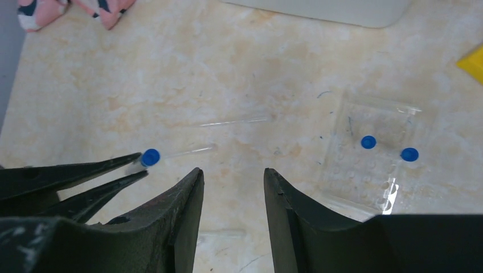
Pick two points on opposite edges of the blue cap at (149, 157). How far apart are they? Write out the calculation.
Real size ≈ 1.7 cm
Edge pixels: (142, 165), (157, 151)
Apparent size = sqrt((157 - 142)^2 + (165 - 151)^2) = 21 px
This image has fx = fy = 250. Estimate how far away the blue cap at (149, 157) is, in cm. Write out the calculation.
Distance from the camera = focal length * real size / apparent size = 250 * 1.7 / 21 = 20.2 cm
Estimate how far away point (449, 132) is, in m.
0.28
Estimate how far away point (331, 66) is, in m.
0.33
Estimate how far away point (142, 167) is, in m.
0.24
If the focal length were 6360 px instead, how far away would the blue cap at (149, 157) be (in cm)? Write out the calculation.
Distance from the camera = focal length * real size / apparent size = 6360 * 1.7 / 21 = 514.9 cm
